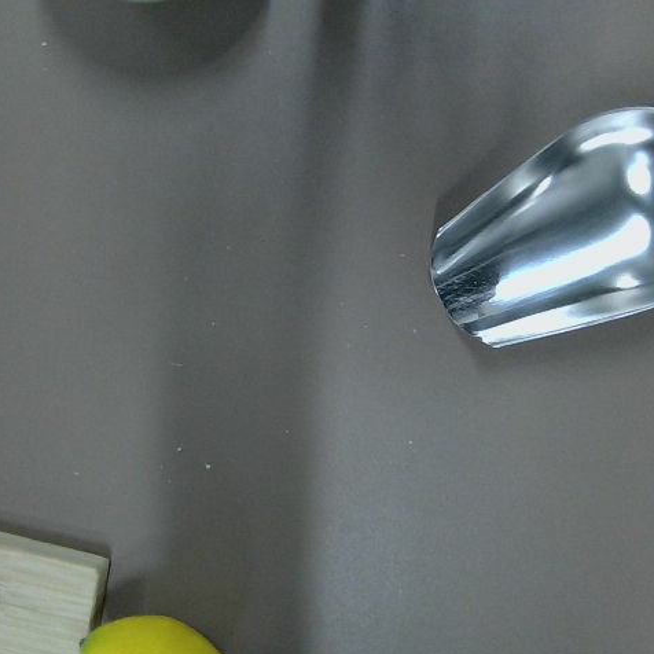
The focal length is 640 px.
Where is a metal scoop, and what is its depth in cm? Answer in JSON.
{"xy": [617, 219], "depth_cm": 32.2}
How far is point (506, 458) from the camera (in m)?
0.358
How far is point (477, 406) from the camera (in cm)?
35.8
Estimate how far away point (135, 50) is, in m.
0.364
